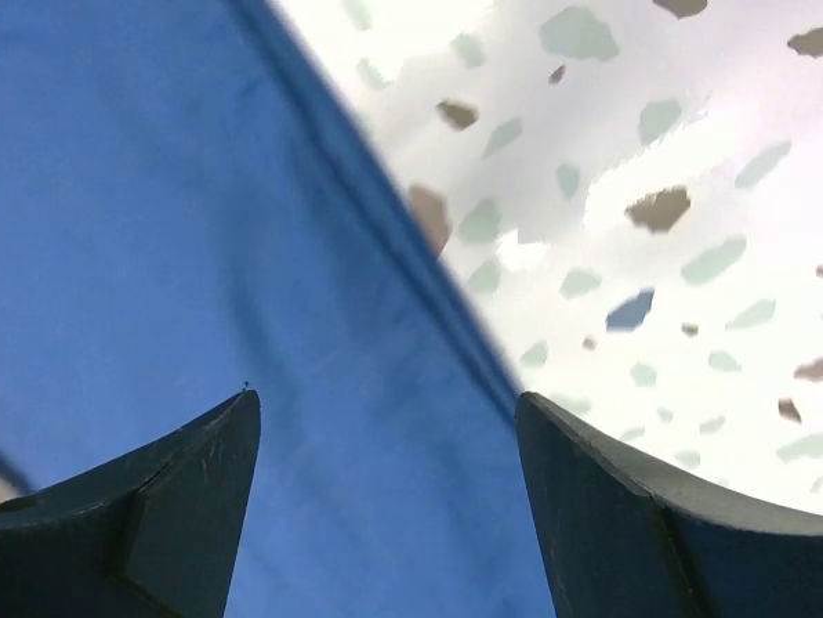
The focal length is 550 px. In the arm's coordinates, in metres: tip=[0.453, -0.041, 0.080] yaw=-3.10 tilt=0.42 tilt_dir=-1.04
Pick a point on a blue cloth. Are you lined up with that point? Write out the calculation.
Blue cloth: pixel (174, 228)
Going straight down, the gripper lands at: (424, 304)
Offset right in the image ≈ -0.098 m
Offset up in the image ≈ 0.024 m
Image right, in the arm's axes = (cos(yaw), sin(yaw)) = (cos(-3.10), sin(-3.10)) = (-0.999, -0.042)
Image up, in the arm's axes = (-sin(yaw), cos(yaw)) = (0.042, -0.999)
Move = offset right × image right + offset up × image up = -0.098 × (-0.999, -0.042) + 0.024 × (0.042, -0.999) = (0.099, -0.020) m
Goal = tip + move = (0.453, -0.041) + (0.099, -0.020) = (0.552, -0.061) m
Distance to move = √(0.099² + (-0.020)²) = 0.101 m
Lined up (within 0.02 m)? 0.101 ≥ 0.02, so no
